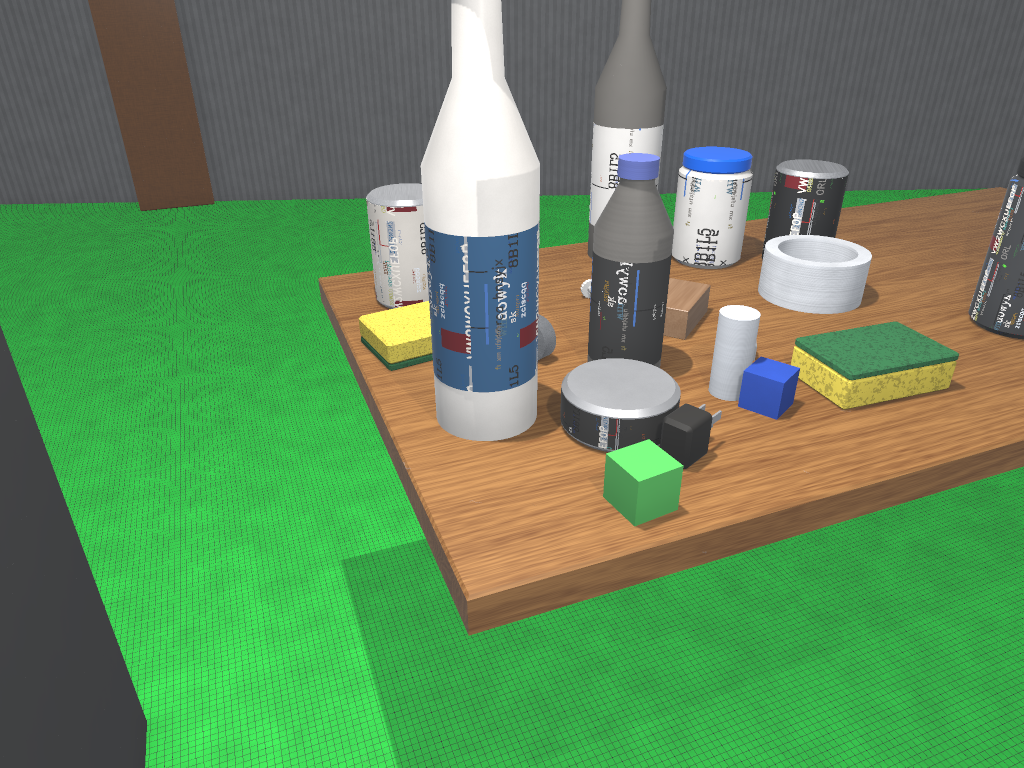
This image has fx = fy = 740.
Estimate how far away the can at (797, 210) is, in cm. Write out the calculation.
Real size ~ 7.2 cm
Endpoints: (770, 206), (839, 217)
Size in pixels = sqrt((839 - 770)**2 + (217 - 206)**2) = 70 px
Distance from the camera = focal length * real size / size in pixels = 740 * 7.2 / 70 = 76.1 cm
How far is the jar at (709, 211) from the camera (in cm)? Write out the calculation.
Real size ~ 13.0 cm
Endpoints: (702, 268), (719, 147)
Size in pixels = sqrt((719 - 702)**2 + (268 - 147)**2) = 122 px
Distance from the camera = focal length * real size / size in pixels = 740 * 13.0 / 122 = 78.9 cm
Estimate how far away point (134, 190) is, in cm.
338.4
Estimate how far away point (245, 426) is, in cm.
169.6
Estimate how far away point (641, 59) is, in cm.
75.7
